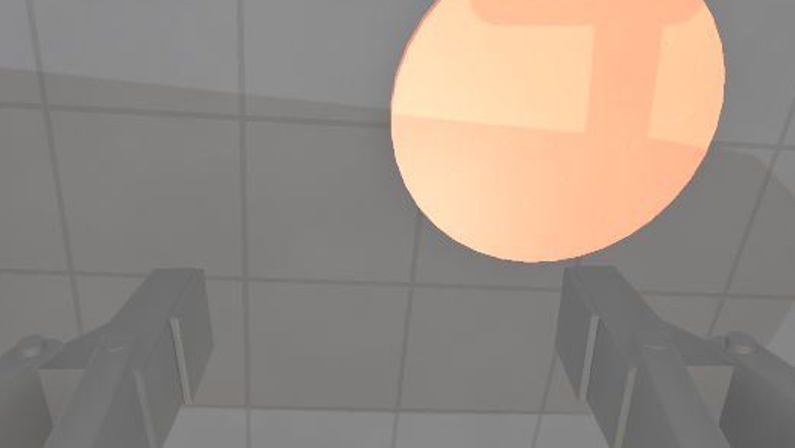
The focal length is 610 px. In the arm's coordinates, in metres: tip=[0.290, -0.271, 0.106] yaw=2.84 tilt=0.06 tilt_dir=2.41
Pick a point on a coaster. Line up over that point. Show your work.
Coaster: at (557, 97)
Going straight down, the gripper lands at: (376, 235)
Error right in the picture ~ 0.046 m
Error up in the picture ~ 0.041 m
Picture right, in the arm's axes = (cos(yaw), sin(yaw)) = (cos(2.84), sin(2.84)) = (-0.955, 0.297)
Picture up, in the arm's axes = (-sin(yaw), cos(yaw)) = (-0.297, -0.955)
Move = error right * picture right + error up * picture up = 0.046 * (-0.955, 0.297) + 0.041 * (-0.297, -0.955) = (-0.056, -0.025) m
Goal = tip + move = (0.290, -0.271) + (-0.056, -0.025) = (0.234, -0.296) m
Distance to move = sqrt((-0.056)**2 + (-0.025)**2) = 0.061 m
Lined up already (within 0.02 m)? 0.061 >= 0.02, so no
